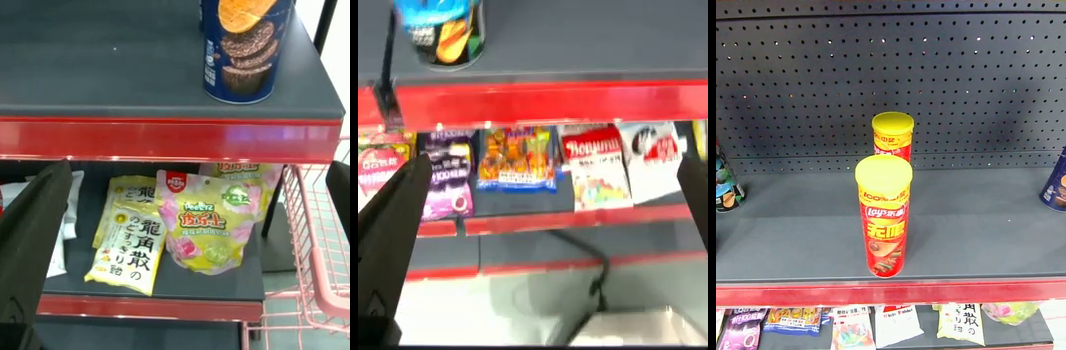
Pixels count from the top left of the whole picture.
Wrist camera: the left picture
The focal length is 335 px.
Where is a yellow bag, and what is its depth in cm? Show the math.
Position in the image: (133, 233)
Edge pixels: (118, 285), (138, 203)
Size in the image = √((138 − 118)² + (285 − 203)²) = 84 px
Physical size ≈ 17.2 cm
Depth = focal length × physical size / size in the image = 335 × 17.2 / 84 = 68.6 cm
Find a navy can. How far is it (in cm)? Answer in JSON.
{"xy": [244, 46], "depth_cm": 25.5}
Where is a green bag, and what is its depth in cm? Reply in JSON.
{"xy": [210, 219], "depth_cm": 54.8}
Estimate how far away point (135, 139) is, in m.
0.300
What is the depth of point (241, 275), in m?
0.629
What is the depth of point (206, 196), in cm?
53.6
